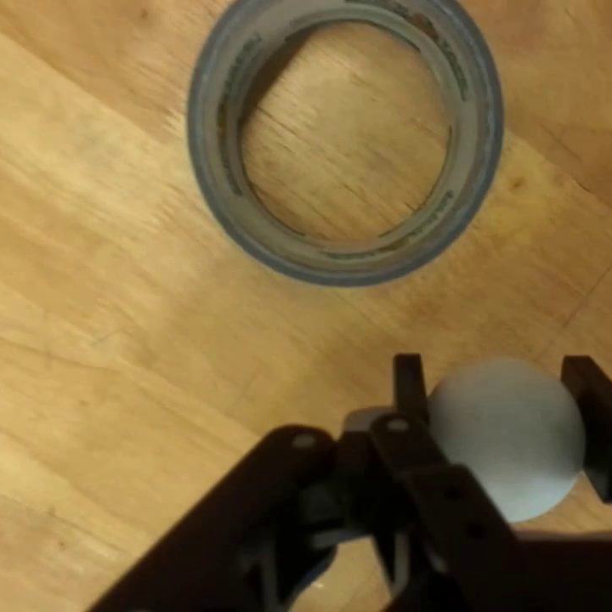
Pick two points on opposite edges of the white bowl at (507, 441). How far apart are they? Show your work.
Actual size ≈ 3.9 cm
Opposite edges: (454, 369), (569, 489)
Apparent size = sqrt((569 - 454)^2 + (489 - 369)^2) = 166 px
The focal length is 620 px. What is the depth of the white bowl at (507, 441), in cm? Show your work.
Distance = focal length * actual size / apparent size = 620 * 3.9 / 166 = 14.6 cm
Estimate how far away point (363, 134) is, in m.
0.225
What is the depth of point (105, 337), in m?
0.238
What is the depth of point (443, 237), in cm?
18.8
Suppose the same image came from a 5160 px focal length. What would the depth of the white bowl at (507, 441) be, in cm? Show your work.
Distance = focal length * actual size / apparent size = 5160 * 3.9 / 166 = 121.2 cm
